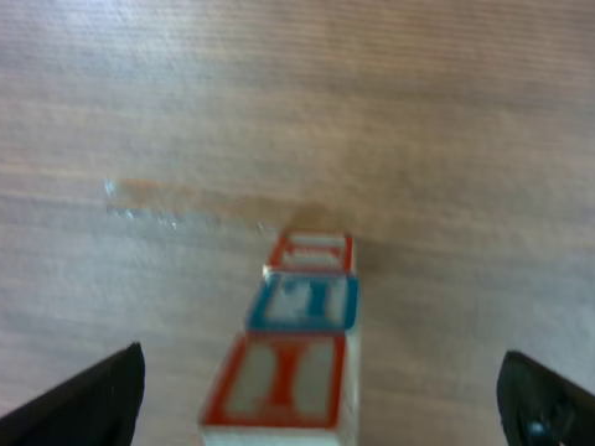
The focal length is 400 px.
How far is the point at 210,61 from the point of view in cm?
14.1

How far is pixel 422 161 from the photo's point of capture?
0.142 metres

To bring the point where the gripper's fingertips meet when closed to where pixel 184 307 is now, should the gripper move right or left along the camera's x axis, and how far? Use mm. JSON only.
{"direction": "left", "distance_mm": 57}

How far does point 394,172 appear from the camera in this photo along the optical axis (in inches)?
5.71

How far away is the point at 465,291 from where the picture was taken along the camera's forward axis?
159 millimetres

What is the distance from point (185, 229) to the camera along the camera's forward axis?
17.1 cm

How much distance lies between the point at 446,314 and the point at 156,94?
0.143m

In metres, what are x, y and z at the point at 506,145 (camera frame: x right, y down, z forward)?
(0.072, -0.027, 0.134)

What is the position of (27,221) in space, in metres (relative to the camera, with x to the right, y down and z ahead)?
(-0.119, -0.001, 0.184)

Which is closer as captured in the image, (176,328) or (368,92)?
(368,92)

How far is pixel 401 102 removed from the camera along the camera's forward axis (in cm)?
13.5

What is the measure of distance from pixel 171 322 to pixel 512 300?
5.97 inches

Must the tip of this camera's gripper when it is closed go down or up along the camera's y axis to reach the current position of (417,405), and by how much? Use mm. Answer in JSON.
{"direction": "down", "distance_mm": 53}

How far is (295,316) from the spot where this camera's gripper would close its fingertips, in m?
0.021

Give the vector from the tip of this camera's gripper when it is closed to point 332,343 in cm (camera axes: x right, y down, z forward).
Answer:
(0.4, -0.4, 0.8)

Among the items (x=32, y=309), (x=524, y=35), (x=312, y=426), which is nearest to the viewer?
(x=312, y=426)

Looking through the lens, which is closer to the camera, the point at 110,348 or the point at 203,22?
the point at 203,22

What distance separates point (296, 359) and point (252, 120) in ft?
0.285

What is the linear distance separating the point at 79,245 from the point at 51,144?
4.6cm

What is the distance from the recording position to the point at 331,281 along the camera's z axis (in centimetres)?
12.8

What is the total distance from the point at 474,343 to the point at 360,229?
72 mm

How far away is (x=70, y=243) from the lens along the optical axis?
18.5 centimetres

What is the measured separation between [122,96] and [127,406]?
0.364ft

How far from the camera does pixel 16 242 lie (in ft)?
0.625

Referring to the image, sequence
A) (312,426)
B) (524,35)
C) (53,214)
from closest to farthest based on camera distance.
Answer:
(312,426) < (524,35) < (53,214)

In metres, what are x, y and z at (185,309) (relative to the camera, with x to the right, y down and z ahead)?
(-0.051, 0.040, 0.189)

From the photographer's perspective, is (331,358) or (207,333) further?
(207,333)
